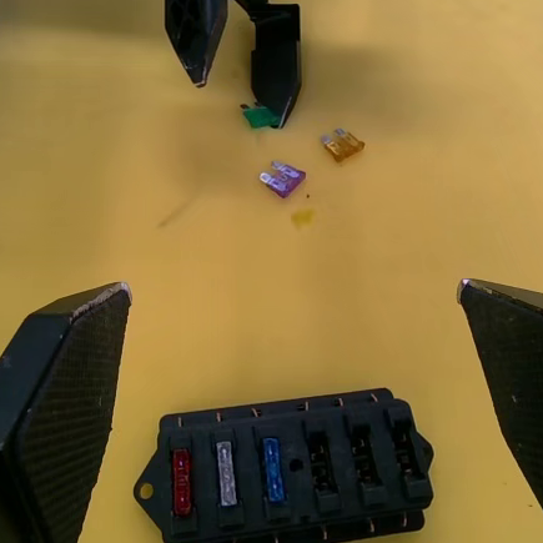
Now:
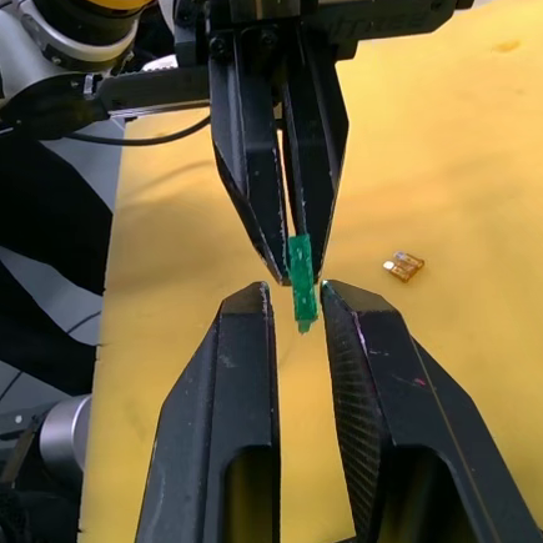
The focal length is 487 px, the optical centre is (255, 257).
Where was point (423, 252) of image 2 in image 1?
[365, 136]
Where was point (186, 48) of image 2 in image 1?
moved
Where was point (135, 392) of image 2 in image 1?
out of view
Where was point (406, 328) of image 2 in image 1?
on the gripper
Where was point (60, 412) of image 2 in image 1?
out of view
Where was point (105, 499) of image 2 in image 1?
out of view
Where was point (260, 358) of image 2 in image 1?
on the gripper
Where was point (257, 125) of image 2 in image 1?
moved
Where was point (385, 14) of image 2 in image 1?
out of view
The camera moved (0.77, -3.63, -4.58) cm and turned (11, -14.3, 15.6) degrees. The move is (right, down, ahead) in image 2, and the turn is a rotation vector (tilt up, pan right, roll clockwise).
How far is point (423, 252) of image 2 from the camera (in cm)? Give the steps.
Match in image 1: (365, 136)
Lens distortion: small
Without the rotation = (365, 136) rotated by (-11, 14.3, -15.6) degrees = (468, 182)
Disparity in y = 182 − 252 = -70 px
Pixels from centre = 182 − 257 = -75 px
Depth = (focal length × move down − pixels from centre × move ahead) / disparity = (487 × (-3.63) − (-75) × (-4.58)) / (-70) = (-1767.81 − 343.5) / (-70) = -2111.31 / (-70) = 30.2 cm
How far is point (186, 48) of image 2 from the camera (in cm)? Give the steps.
Match in image 1: it moved, so can't triangulate
Estimated depth ≈ 14.6 cm
